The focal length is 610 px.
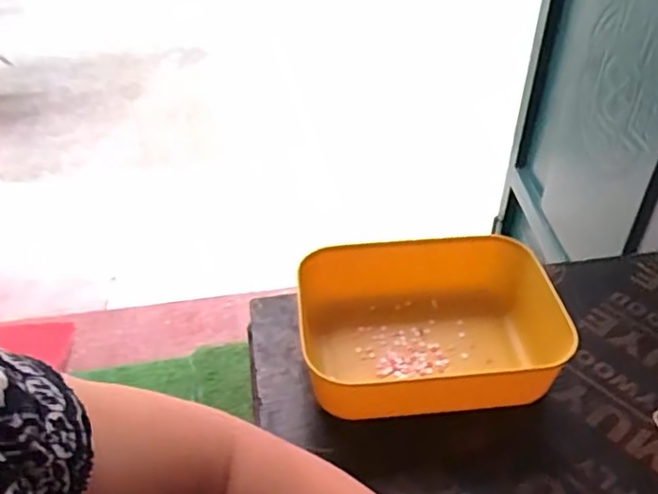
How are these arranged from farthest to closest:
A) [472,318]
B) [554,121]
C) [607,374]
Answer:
[554,121] > [472,318] > [607,374]

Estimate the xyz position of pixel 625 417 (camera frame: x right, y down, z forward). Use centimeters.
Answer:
(21.4, 12.3, 43.9)

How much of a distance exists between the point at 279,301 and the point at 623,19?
2.372 feet

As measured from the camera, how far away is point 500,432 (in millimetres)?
427

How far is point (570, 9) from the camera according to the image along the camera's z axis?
111.4 cm

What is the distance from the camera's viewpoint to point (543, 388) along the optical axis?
1.395 ft

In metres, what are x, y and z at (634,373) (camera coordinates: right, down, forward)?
(0.236, 0.098, 0.470)

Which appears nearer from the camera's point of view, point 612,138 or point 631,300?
point 631,300

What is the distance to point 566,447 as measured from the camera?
41.9 cm

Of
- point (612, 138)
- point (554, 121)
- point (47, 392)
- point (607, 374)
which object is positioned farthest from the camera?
point (554, 121)

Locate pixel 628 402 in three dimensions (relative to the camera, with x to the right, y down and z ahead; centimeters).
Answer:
(22.2, 11.5, 45.1)

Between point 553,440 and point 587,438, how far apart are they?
0.025 metres

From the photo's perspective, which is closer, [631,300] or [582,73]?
[631,300]

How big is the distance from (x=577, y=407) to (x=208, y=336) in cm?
129.9

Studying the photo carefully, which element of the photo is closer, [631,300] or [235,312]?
[631,300]

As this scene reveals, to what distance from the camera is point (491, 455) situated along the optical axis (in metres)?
0.414

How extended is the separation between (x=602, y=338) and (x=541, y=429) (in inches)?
4.46

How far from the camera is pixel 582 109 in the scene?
103.4 centimetres

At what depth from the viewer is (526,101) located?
130.0 cm

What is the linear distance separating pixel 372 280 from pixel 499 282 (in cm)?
10.7

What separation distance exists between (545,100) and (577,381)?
2.986 feet

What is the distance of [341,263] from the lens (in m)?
0.500

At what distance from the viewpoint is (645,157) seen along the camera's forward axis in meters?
0.886
